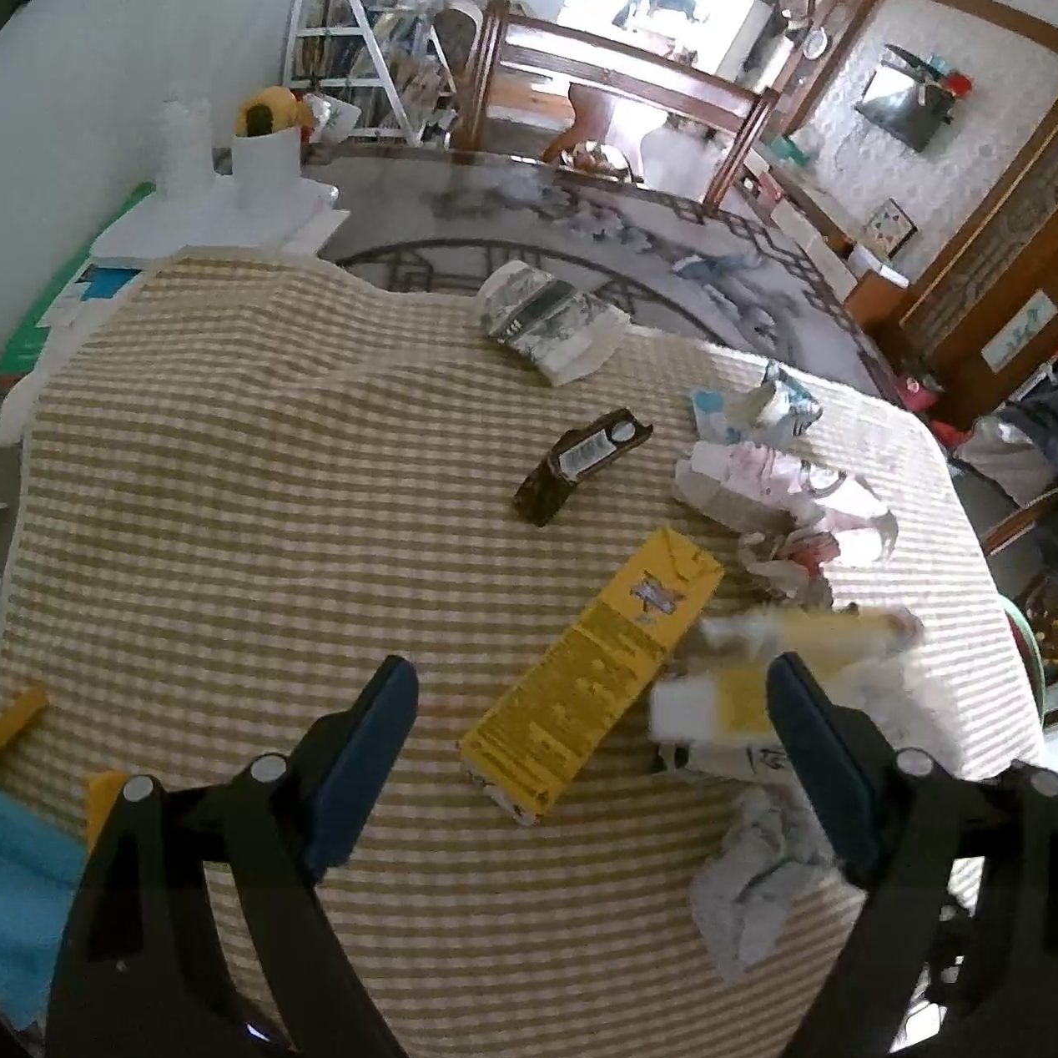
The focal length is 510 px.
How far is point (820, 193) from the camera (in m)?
2.566
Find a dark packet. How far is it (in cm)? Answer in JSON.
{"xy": [581, 468], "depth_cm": 23.9}
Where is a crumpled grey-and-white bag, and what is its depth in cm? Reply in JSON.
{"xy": [548, 326], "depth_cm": 31.6}
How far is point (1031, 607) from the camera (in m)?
0.636
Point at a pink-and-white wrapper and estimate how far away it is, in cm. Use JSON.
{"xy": [782, 493], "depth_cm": 28.8}
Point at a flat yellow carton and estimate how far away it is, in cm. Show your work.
Pixel: (598, 677)
Edges: (559, 639), (632, 705)
Size in pixels = √((632 - 559)² + (705 - 639)²) = 98 px
Real size ≈ 3.6 cm
Depth = focal length · real size / size in pixels = 510 · 3.6 / 98 = 18.7 cm
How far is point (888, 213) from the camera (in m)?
2.235
